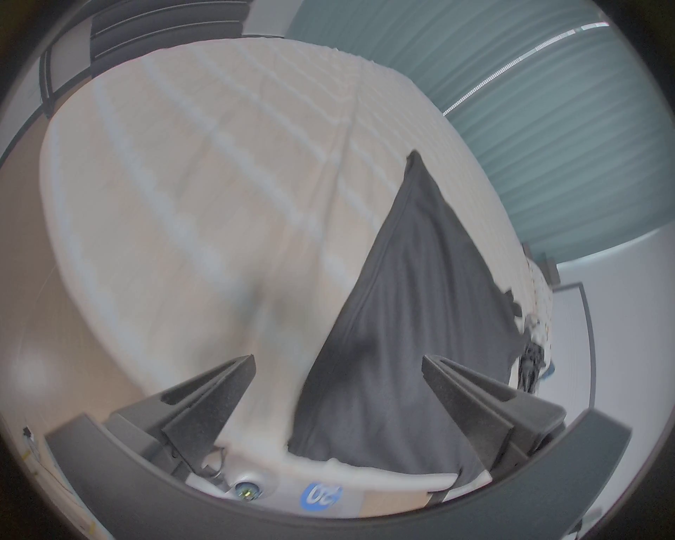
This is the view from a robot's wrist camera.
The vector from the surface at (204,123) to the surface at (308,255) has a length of 16.4cm.
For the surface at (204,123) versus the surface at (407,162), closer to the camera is the surface at (204,123).
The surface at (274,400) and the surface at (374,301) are 11.4cm apart.
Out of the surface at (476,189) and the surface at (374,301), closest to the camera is the surface at (374,301).
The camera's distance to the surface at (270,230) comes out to 13.1cm.
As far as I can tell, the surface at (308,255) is 14.1cm from the camera.
